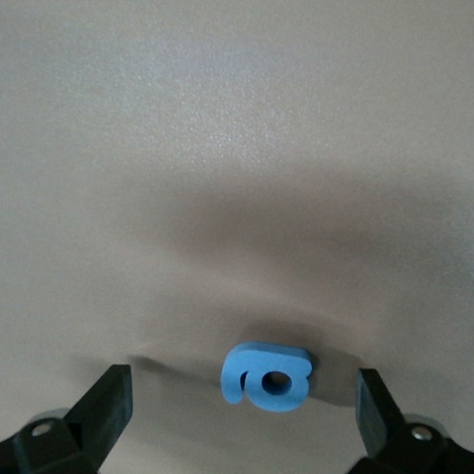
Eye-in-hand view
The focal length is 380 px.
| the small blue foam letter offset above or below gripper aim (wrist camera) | up by 1.8 cm |
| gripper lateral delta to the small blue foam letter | right by 0.4 cm |
